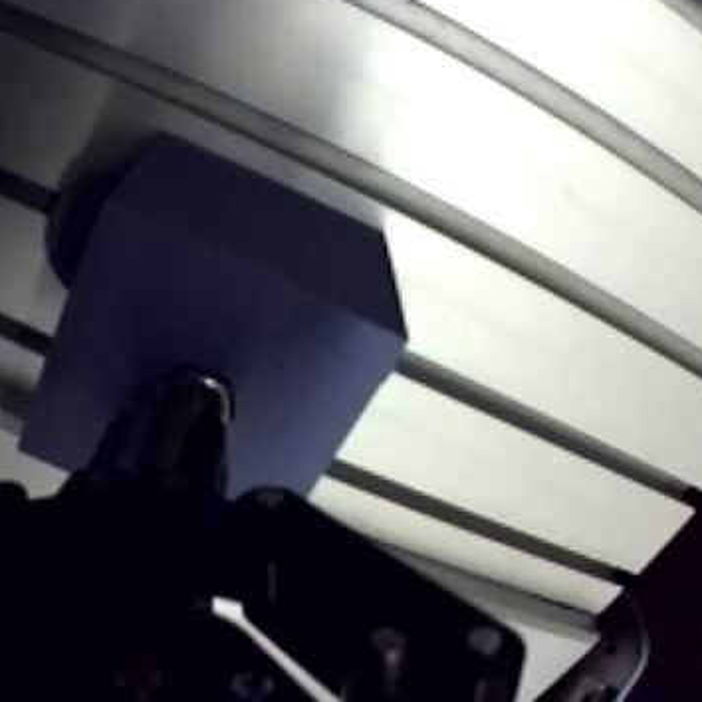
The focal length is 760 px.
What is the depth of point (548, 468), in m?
0.277
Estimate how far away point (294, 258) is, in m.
0.182
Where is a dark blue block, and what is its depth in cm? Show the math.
Position in the image: (234, 280)
Edge pixels: (74, 284), (363, 406)
Span in pixels = sqrt((363 - 74)^2 + (406 - 284)^2) = 314 px
Real span ≈ 7.3 cm
Distance from the camera = focal length * real span / span in pixels = 760 * 7.3 / 314 = 17.7 cm
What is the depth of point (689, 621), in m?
1.743
